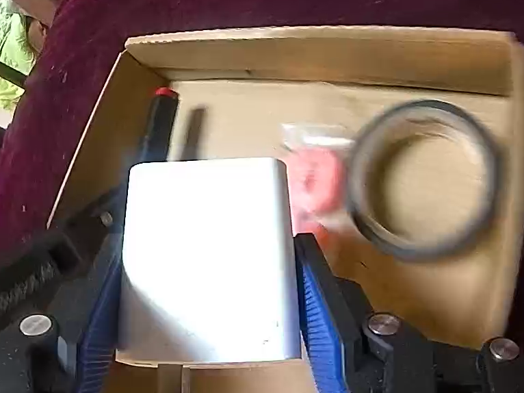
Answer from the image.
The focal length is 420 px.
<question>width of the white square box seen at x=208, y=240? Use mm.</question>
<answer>42 mm.</answer>
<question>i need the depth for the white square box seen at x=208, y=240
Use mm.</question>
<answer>102 mm.</answer>
